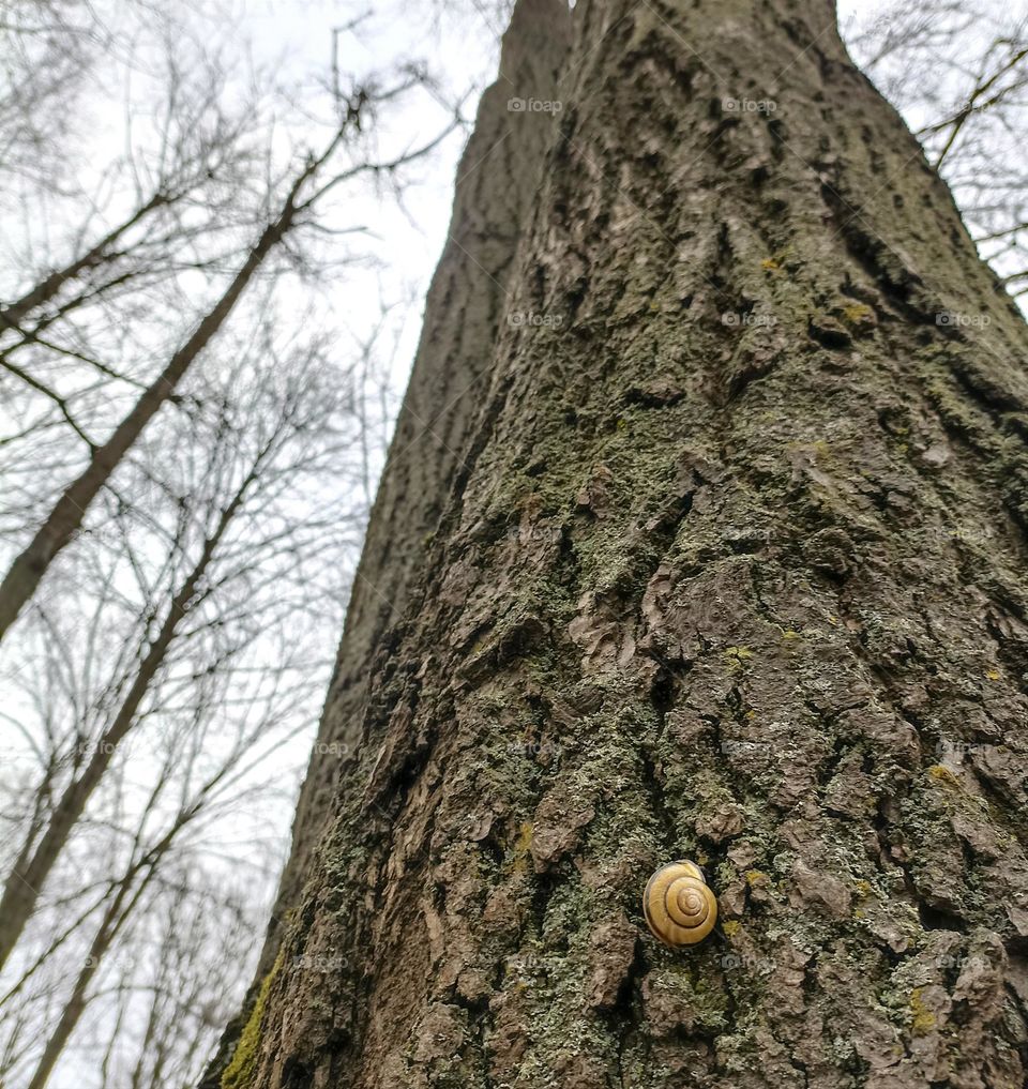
1. how far the snail shell at column 680, row 904 from the spot at column 571, row 860
Best guess: 0.037 m.
2. closer one? the spot at column 492, row 677 / the snail shell at column 680, row 904
The snail shell at column 680, row 904 is nearer.
3. The spot at column 1021, row 539 vs the spot at column 806, row 908, which is nearer the lens?
The spot at column 806, row 908 is the nearer one.
4. Tell me the distance from the viewpoint to the spot at column 571, row 860.
Estimated at 0.245 m.
5. The spot at column 806, row 908 to the spot at column 1021, row 539, how far?
It's about 0.162 m.
